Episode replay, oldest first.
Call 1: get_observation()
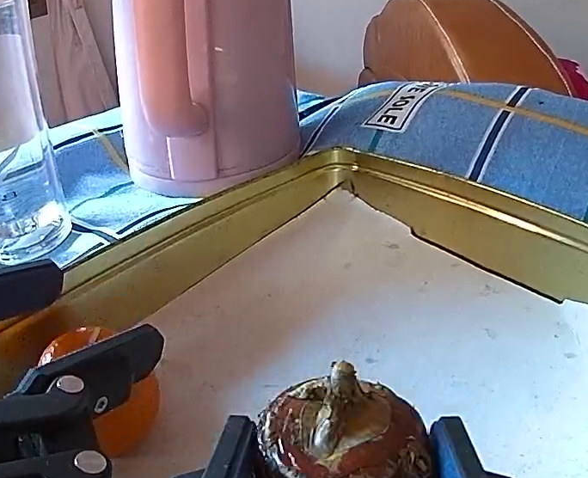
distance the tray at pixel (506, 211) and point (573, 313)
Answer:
5.9 centimetres
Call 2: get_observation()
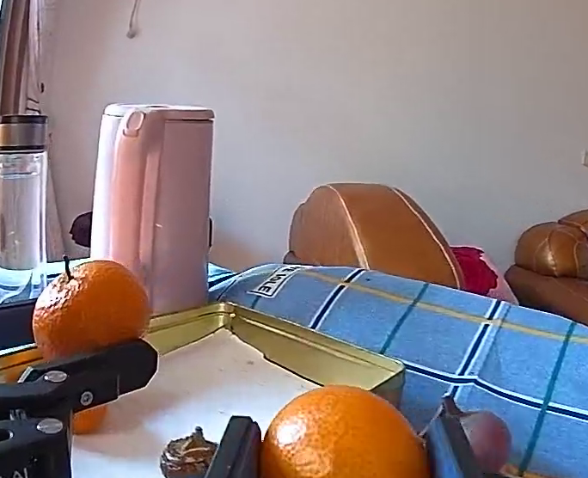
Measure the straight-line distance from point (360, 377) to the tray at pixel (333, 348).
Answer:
3.2 centimetres
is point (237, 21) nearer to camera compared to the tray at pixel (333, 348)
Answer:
No
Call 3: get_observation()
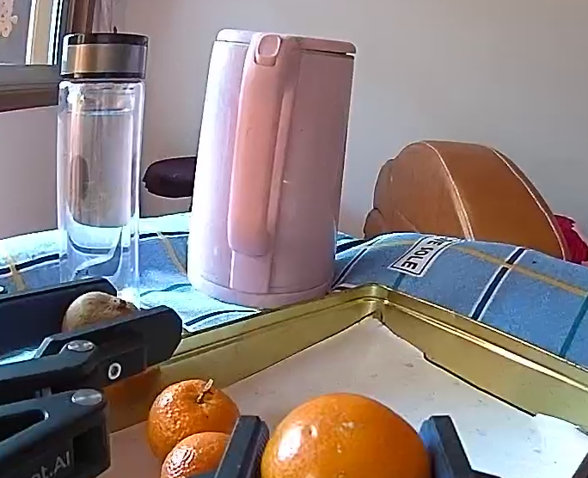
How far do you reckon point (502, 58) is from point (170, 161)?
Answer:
160.7 centimetres
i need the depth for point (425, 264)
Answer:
45.3 centimetres
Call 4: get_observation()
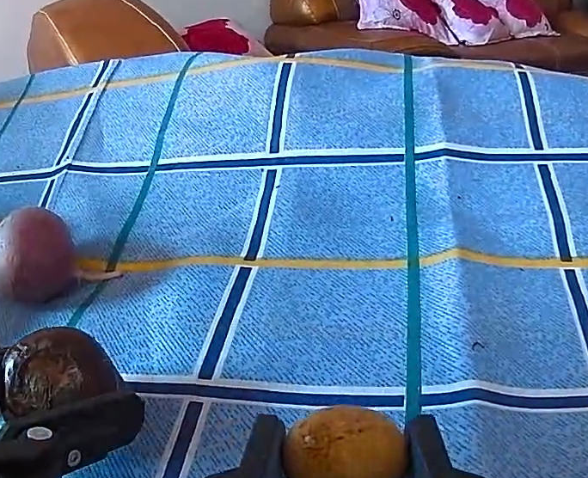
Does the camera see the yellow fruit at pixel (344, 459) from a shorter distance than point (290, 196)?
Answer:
Yes
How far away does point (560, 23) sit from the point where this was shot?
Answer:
272.1 centimetres
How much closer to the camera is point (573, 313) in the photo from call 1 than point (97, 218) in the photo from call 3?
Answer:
14.3 centimetres
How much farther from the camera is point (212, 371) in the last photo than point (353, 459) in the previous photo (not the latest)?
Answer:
10.9 centimetres
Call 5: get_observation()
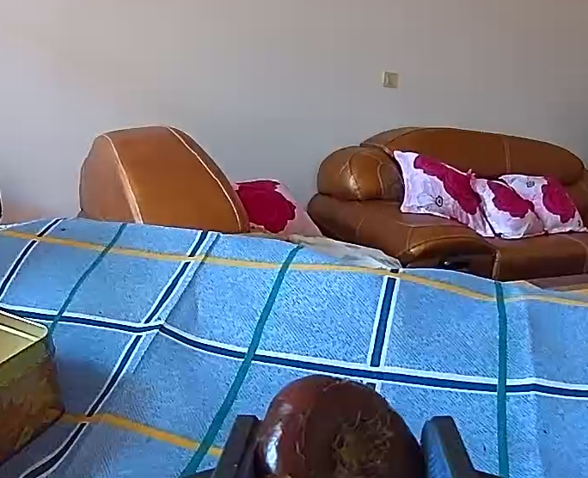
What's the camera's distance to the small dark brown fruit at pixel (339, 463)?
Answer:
9.9 centimetres
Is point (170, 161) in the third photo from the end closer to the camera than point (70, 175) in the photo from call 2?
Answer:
Yes
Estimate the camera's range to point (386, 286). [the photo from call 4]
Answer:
23.0 centimetres
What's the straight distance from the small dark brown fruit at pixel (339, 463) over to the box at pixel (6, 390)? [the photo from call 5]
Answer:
21.5 centimetres
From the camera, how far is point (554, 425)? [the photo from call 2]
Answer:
35.2 centimetres
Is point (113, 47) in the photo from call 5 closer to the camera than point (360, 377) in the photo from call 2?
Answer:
No
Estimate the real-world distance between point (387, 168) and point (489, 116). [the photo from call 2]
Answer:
62.4 centimetres
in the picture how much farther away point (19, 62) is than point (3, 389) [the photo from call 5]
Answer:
189.1 centimetres
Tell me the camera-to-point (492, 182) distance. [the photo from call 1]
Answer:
31.3 centimetres
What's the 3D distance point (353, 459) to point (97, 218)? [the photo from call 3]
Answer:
32.0 centimetres
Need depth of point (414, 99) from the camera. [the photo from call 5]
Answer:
294.4 centimetres
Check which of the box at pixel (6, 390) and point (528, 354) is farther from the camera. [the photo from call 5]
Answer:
Point (528, 354)
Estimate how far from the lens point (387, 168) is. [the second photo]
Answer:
263.5 centimetres
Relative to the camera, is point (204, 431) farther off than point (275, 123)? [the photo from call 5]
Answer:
No
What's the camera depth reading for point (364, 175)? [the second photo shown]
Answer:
264.0 centimetres
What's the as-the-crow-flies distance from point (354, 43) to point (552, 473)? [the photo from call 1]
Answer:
237.5 centimetres
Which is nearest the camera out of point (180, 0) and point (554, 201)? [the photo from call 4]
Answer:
Point (554, 201)
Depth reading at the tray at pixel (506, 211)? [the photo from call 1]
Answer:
24.0 centimetres
